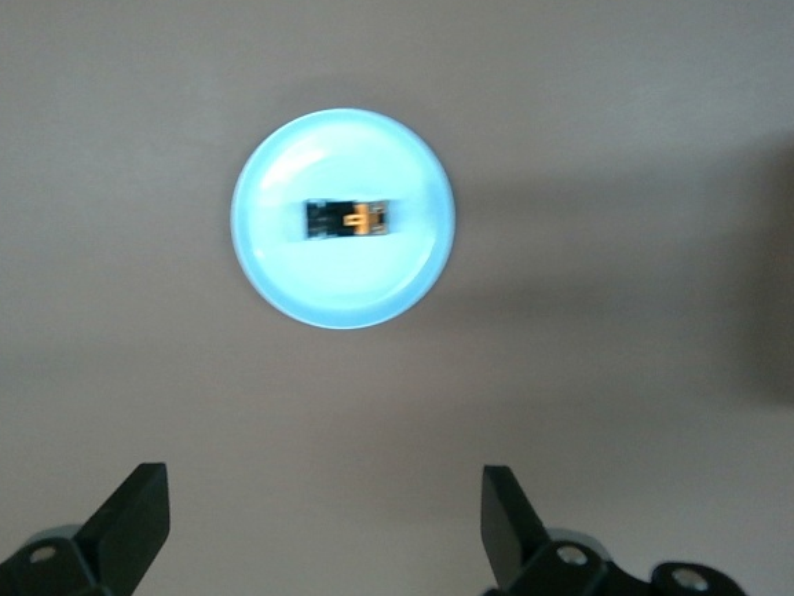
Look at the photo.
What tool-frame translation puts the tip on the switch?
0.3 cm right, 9.7 cm up, 27.9 cm forward

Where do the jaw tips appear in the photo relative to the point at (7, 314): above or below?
below

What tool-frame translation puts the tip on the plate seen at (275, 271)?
6.3 cm left, 5.4 cm up, 31.6 cm forward

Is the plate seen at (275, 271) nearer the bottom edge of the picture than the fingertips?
no

